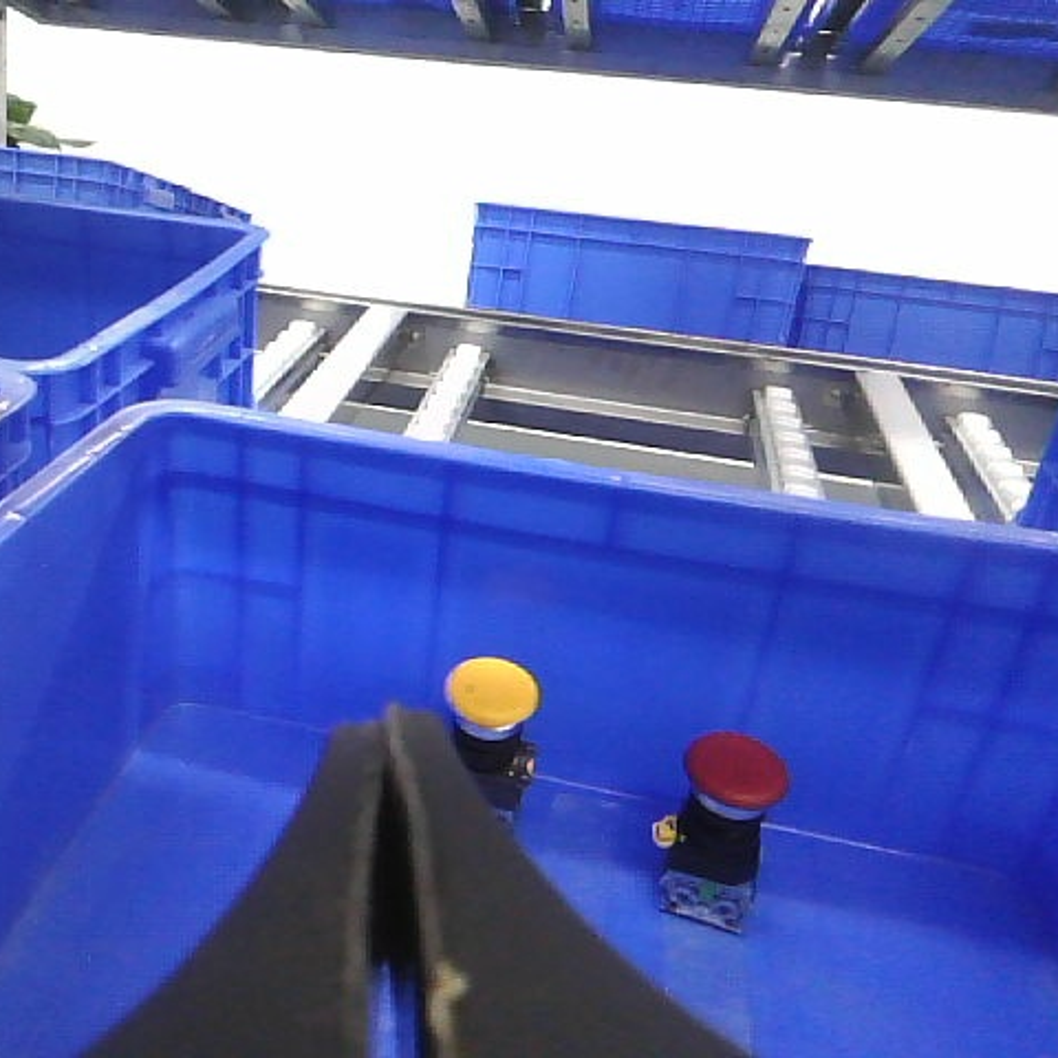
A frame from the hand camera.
[request] Is there more horizontal room between the red button at column 732, row 765 and the right edge of the photo than between it and the left edge?
[reply] no
[request] If this photo were printed on thin paper and held up to a light, would the red button at column 732, row 765 look to the left or right of the yellow button at column 492, row 693 when seen from the front?
[reply] right
